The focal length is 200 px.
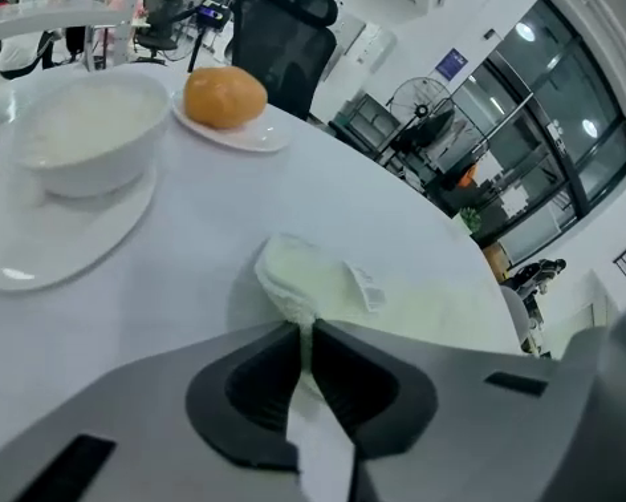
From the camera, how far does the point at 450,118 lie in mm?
2232

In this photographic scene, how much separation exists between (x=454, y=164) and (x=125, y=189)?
3869 millimetres

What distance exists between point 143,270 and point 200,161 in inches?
4.11

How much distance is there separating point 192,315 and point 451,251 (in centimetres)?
48.5

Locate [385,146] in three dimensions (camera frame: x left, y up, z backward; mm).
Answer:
(-1051, 1456, -2540)

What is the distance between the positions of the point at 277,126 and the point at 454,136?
337.0cm

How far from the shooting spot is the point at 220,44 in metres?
2.339

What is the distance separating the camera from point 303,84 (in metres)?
0.727

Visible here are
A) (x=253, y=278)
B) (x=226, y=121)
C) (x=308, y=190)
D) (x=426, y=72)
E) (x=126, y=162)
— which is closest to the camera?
(x=126, y=162)

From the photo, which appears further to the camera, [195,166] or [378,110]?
[378,110]

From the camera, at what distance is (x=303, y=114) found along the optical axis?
84.6 centimetres

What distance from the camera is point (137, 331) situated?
7.6 cm

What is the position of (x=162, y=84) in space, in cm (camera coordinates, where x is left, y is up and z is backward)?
(9.7, 10.6, -8.2)

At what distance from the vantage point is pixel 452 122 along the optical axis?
226.5 centimetres

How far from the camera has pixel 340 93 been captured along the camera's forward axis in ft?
7.548

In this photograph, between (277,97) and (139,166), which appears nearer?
(139,166)

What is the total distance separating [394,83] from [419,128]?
0.767 meters

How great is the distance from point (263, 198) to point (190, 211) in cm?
6.4

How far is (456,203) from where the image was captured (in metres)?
3.142

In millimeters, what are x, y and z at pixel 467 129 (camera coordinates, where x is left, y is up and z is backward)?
(-2455, 1799, -2360)

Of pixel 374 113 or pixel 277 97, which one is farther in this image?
pixel 374 113

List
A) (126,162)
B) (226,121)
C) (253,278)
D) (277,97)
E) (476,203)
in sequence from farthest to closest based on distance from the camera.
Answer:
(476,203) → (277,97) → (226,121) → (253,278) → (126,162)

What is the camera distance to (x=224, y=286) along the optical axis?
0.114 metres
